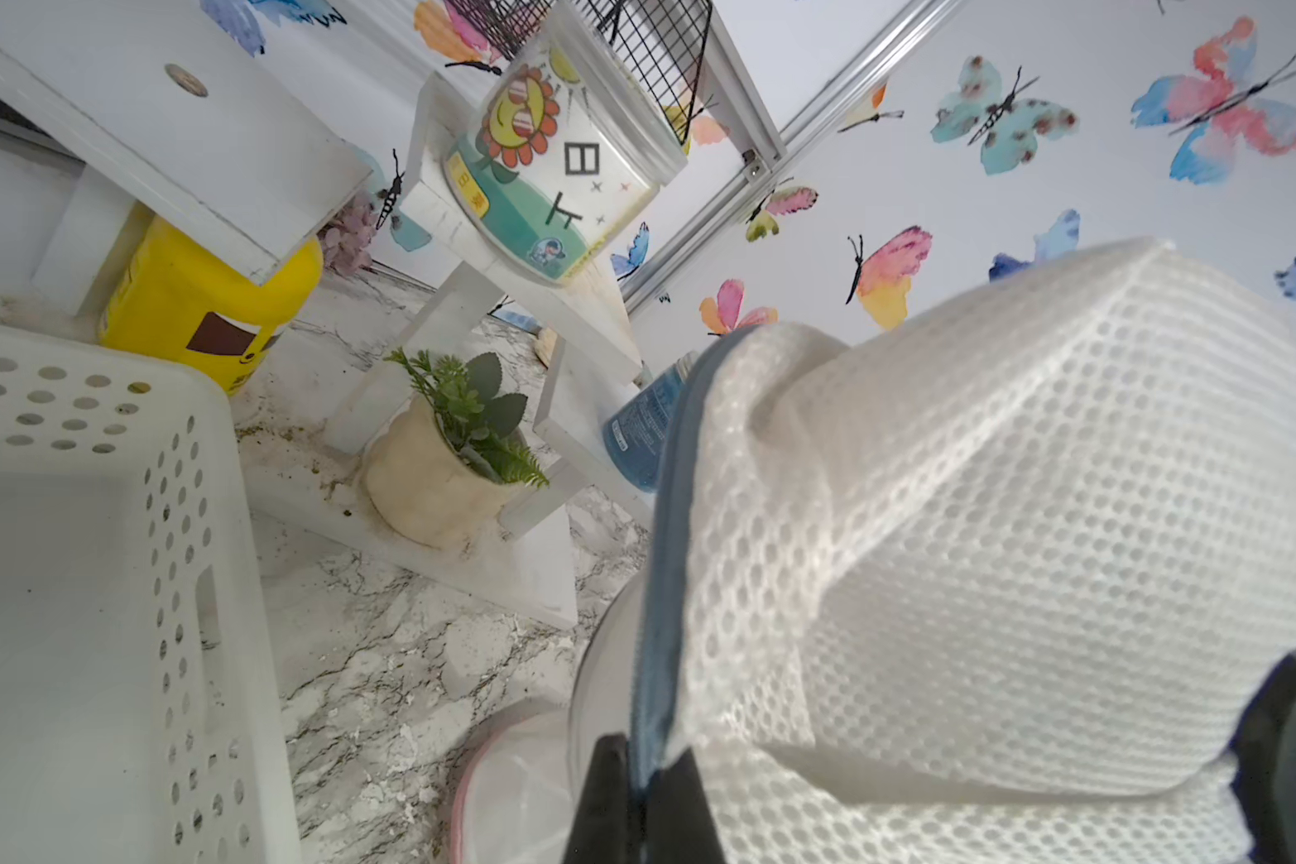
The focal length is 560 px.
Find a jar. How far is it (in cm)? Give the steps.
Position in the image: (568, 152)
Opposite edges: (476, 221), (631, 77)
Apparent size = √((631 − 476)² + (221 − 77)²) = 212 px
True size ≈ 8.7 cm
Depth = focal length × true size / apparent size = 560 × 8.7 / 212 = 23.0 cm
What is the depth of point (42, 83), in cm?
20.2
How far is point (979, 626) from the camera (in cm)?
10.4
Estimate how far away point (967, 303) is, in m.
0.10
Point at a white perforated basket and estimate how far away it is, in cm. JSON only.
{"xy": [60, 776], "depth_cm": 22.4}
